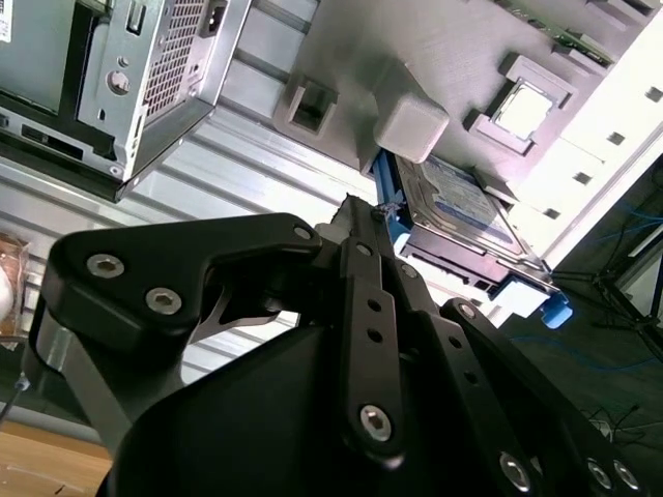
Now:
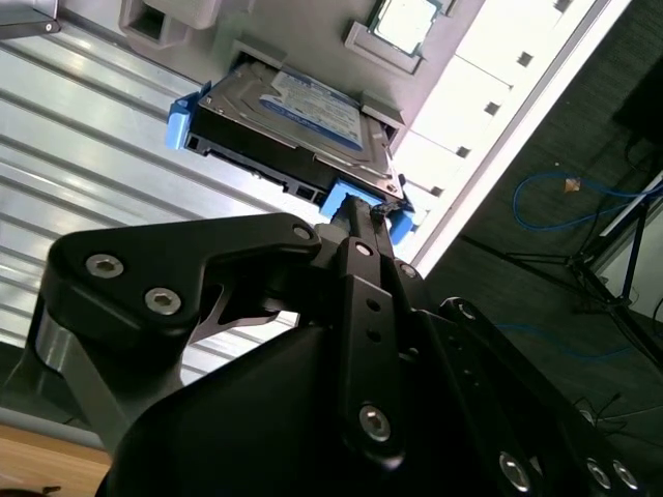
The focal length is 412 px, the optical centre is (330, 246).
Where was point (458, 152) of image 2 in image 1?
[547, 213]
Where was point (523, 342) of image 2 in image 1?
[545, 354]
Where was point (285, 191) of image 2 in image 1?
[464, 283]
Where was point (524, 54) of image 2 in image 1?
[617, 134]
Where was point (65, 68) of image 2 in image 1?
[211, 142]
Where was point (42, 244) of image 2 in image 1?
hidden
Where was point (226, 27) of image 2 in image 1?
[362, 112]
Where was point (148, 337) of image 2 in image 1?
on the gripper
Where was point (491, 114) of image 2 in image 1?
[583, 183]
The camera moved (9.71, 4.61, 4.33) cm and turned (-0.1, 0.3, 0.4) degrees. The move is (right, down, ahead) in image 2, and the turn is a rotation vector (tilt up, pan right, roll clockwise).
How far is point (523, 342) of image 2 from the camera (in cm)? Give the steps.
Match in image 1: (545, 354)
Lens distortion: small
Without the rotation = (545, 354) rotated by (0.1, -0.3, -0.4) degrees = (543, 351)
Shift in x = 543 - 523 = 20 px
Pixels from centre = 543 - 330 = 213 px
Depth = (focal length * move right - pixels from centre * move ahead) / shift = (412 * 9.71 - 213 * 4.33) / 20 = (4000.52 - 922.29) / 20 = 3078.23 / 20 = 153.9 cm
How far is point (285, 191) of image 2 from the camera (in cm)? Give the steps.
Match in image 1: (464, 283)
Lens distortion: small
Without the rotation = (464, 283) rotated by (0.1, -0.3, -0.4) degrees = (462, 281)
Shift in x = 462 - 285 = 177 px
Pixels from centre = 462 - 330 = 132 px
Depth = (focal length * move right - pixels from centre * move ahead) / shift = (412 * 9.71 - 132 * 4.33) / 177 = (4000.52 - 571.56) / 177 = 3428.96 / 177 = 19.4 cm
